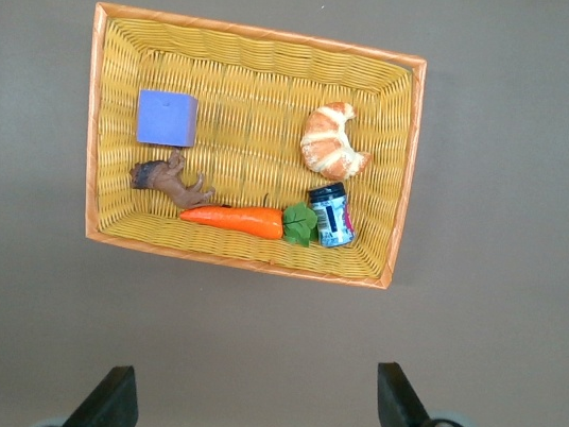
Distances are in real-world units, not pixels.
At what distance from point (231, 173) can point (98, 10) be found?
0.247m

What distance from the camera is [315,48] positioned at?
0.483 meters

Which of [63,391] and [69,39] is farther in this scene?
[63,391]

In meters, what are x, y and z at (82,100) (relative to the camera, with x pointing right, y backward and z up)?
(-0.275, -0.558, 0.154)

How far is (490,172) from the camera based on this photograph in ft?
1.871

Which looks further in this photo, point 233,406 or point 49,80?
point 233,406

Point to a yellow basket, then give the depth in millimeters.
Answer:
(252, 91), 554 millimeters

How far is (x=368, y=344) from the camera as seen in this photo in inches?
23.65

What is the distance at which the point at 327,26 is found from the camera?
21.56 inches

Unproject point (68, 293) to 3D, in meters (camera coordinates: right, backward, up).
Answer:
(-0.313, -0.590, -0.116)

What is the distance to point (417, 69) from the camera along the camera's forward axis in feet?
1.609

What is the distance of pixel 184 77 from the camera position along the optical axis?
1.803 ft

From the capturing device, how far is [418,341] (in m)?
0.600

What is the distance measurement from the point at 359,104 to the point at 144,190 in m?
0.315

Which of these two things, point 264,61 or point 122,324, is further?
point 122,324

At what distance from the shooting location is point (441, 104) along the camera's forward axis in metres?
0.559

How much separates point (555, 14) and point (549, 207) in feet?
0.849

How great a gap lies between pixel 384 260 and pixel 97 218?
37.5 cm
